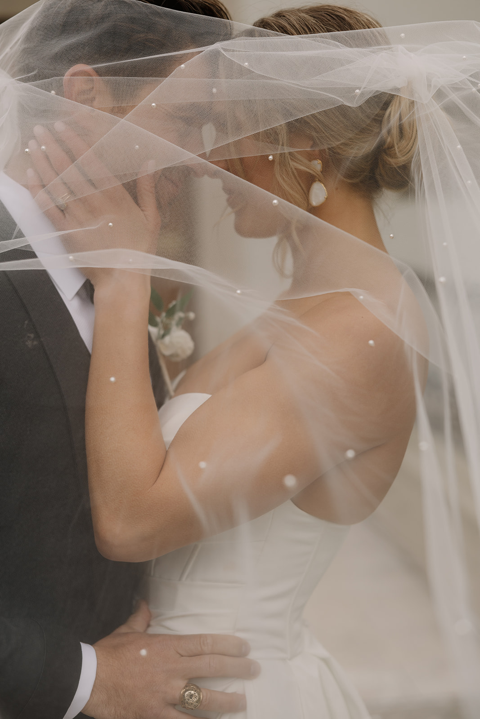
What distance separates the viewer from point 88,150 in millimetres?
614

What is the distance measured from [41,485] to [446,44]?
31.5 inches

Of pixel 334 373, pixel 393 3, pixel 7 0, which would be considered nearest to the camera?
pixel 334 373

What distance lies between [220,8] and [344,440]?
28.7 inches

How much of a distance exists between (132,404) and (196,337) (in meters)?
0.43

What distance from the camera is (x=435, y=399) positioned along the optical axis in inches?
24.8

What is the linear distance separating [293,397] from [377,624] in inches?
11.9

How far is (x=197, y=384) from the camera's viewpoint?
821 millimetres

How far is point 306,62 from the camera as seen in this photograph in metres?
0.62

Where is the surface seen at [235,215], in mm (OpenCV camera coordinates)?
(-6, -197, 661)

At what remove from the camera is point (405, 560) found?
61 centimetres

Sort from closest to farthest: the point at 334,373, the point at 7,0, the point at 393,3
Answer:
the point at 334,373
the point at 393,3
the point at 7,0

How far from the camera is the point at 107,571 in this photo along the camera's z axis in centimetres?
66

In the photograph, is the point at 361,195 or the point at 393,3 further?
the point at 393,3

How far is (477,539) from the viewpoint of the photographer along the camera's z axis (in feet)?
1.98

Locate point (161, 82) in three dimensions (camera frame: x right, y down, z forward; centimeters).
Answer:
(-10, -36, 63)

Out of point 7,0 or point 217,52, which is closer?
point 217,52

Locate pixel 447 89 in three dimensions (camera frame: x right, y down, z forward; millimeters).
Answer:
(271, -353, 634)

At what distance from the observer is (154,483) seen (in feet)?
1.95

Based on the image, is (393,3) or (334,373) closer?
(334,373)

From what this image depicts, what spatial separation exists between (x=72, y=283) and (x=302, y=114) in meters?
0.39

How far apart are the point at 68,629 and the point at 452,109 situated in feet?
2.78

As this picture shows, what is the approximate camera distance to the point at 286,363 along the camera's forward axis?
0.63 m
